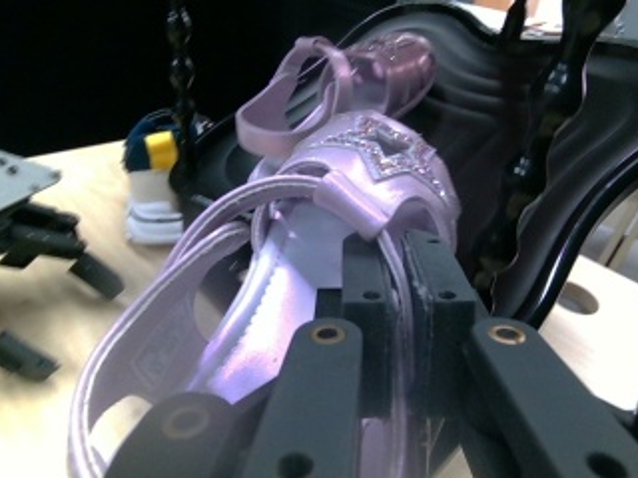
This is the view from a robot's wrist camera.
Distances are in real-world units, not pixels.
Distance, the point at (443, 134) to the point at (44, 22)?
44.6in

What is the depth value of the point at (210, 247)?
5.4in

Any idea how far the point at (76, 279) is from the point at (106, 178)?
7.1in

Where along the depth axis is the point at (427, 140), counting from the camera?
11.8in

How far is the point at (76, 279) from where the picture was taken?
14.9in

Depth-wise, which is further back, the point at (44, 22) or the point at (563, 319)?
The point at (44, 22)

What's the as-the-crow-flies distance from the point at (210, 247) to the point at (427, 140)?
8.2in

